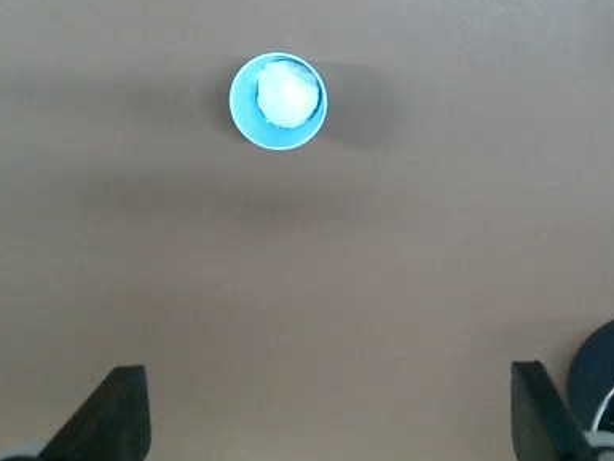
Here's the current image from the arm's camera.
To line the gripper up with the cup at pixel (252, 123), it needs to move 9.0 centimetres left.
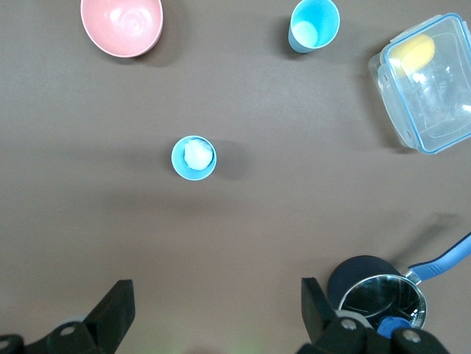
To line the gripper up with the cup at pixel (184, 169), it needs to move 8.6 centimetres left.
